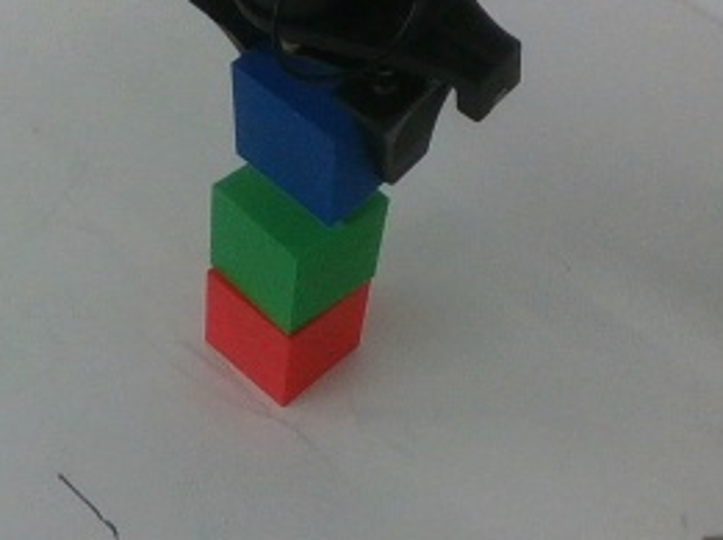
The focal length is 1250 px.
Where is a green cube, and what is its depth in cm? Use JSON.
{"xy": [292, 258], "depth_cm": 46.2}
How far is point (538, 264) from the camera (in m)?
0.60
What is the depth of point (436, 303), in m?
0.58
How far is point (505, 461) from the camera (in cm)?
53.7
